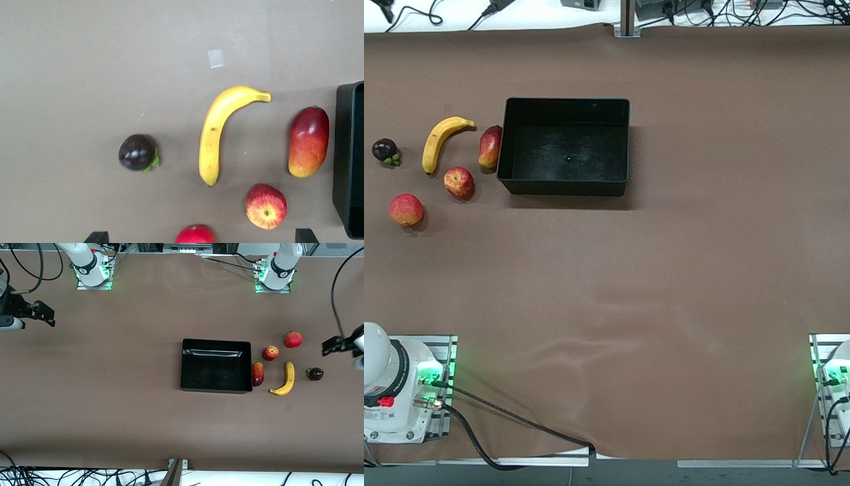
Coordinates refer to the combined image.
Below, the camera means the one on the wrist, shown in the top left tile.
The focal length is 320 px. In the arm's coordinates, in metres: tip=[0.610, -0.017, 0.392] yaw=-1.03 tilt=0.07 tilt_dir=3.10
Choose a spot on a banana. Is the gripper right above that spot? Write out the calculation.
Banana: pixel (212, 131)
Spot straight below the gripper: (227, 120)
Offset right in the image ≈ -0.023 m
Offset up in the image ≈ -0.012 m
Image right, in the arm's axes = (cos(yaw), sin(yaw)) = (cos(-1.03), sin(-1.03)) = (0.515, -0.857)
Image up, in the arm's axes = (-sin(yaw), cos(yaw)) = (0.857, 0.515)
Move = offset right · image right + offset up · image up = -0.023 · (0.515, -0.857) + (-0.012) · (0.857, 0.515) = (-0.022, 0.014) m
New position = tip + move = (0.610, -0.017) + (-0.022, 0.014) = (0.588, -0.003) m
Distance to move = √((-0.022)² + 0.014²) = 0.026 m
Lined up (within 0.02 m)? 0.026 ≥ 0.02, so no
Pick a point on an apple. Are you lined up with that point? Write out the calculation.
Apple: pixel (267, 206)
Spot straight below the gripper: (227, 120)
Offset right in the image ≈ 0.065 m
Offset up in the image ≈ -0.133 m
Image right, in the arm's axes = (cos(yaw), sin(yaw)) = (cos(-1.03), sin(-1.03)) = (0.515, -0.857)
Image up, in the arm's axes = (-sin(yaw), cos(yaw)) = (0.857, 0.515)
Move = offset right · image right + offset up · image up = 0.065 · (0.515, -0.857) + (-0.133) · (0.857, 0.515) = (-0.081, -0.124) m
New position = tip + move = (0.610, -0.017) + (-0.081, -0.124) = (0.529, -0.141) m
Distance to move = √((-0.081)² + (-0.124)²) = 0.148 m
Lined up (within 0.02 m)? 0.148 ≥ 0.02, so no
